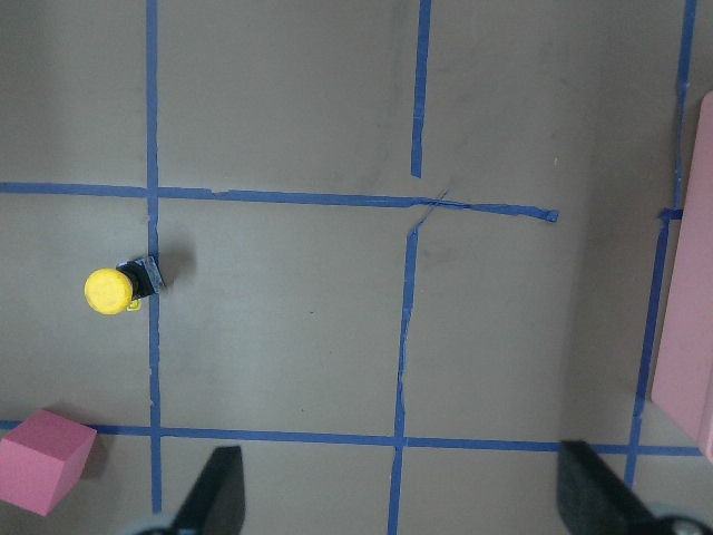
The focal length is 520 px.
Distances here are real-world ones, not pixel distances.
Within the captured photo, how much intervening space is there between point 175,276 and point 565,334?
1.245 ft

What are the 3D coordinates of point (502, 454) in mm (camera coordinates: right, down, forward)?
(146, 187, 522)

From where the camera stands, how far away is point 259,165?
0.477 m

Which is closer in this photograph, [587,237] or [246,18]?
[246,18]

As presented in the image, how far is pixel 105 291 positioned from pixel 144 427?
17.4cm

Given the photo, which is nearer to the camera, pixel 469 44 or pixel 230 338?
pixel 469 44

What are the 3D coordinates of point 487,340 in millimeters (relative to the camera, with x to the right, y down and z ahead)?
(126, 69, 503)

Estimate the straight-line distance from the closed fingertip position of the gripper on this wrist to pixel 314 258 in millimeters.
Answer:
341

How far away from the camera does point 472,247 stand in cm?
48.9

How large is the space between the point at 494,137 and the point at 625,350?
24.4cm

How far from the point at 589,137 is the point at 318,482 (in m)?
0.425

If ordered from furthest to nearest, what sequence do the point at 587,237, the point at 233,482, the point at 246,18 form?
the point at 587,237
the point at 246,18
the point at 233,482

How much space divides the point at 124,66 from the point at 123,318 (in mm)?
233

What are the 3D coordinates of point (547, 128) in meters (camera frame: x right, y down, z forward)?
(0.173, -0.128, 0.472)

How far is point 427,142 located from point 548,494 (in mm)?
375

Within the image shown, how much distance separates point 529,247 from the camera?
0.489m

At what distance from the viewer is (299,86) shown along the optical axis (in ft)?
1.528

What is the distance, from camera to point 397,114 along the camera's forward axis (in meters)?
0.470

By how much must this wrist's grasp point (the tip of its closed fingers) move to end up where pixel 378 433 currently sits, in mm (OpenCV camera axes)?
(8, 106, 358)

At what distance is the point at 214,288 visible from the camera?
19.48 inches

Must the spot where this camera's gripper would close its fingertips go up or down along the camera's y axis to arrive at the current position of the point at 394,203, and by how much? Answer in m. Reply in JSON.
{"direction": "up", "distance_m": 0.119}

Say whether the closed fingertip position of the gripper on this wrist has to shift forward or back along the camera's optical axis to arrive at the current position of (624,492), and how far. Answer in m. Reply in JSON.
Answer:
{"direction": "back", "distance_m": 0.044}

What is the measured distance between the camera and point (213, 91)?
0.466 m

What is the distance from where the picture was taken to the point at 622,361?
0.506m

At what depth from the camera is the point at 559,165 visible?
0.477 m

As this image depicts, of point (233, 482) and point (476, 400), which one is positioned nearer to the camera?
point (233, 482)

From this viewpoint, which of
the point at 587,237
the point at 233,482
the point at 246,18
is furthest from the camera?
the point at 587,237
